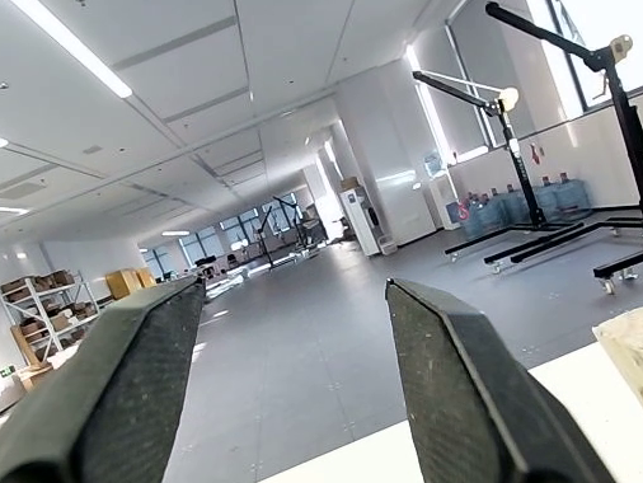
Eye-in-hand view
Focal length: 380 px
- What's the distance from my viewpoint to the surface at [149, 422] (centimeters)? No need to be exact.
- 7 cm.
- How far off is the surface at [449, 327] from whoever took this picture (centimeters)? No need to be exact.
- 7 cm.
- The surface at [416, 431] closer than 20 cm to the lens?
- Yes.
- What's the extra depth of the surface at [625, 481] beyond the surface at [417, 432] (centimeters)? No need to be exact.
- 23 cm.
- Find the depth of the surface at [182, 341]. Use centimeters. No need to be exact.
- 8 cm.
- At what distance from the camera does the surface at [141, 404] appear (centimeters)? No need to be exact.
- 7 cm.
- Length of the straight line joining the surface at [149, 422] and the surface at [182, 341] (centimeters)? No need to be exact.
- 2 cm.
